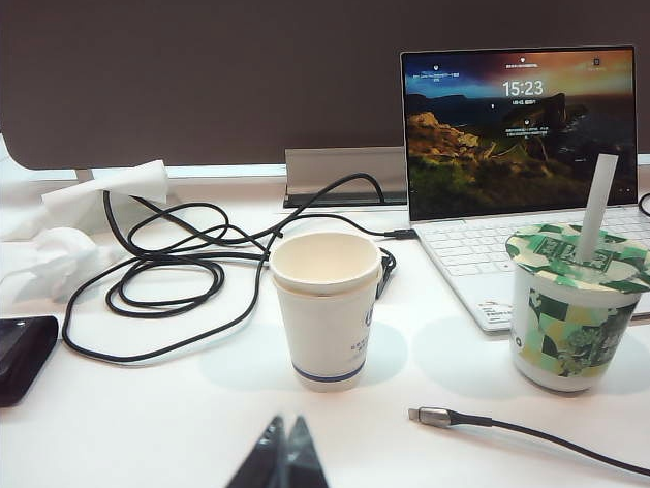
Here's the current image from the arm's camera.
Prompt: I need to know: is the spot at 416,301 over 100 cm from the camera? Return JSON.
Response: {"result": false}

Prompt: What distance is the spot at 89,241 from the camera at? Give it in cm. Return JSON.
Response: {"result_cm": 52.7}

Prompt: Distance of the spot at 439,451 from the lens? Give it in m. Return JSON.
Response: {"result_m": 0.283}

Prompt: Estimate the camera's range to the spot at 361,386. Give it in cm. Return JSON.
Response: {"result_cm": 33.5}

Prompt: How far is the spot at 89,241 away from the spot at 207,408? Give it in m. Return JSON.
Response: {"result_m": 0.297}

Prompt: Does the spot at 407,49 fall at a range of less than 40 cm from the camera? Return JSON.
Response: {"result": false}

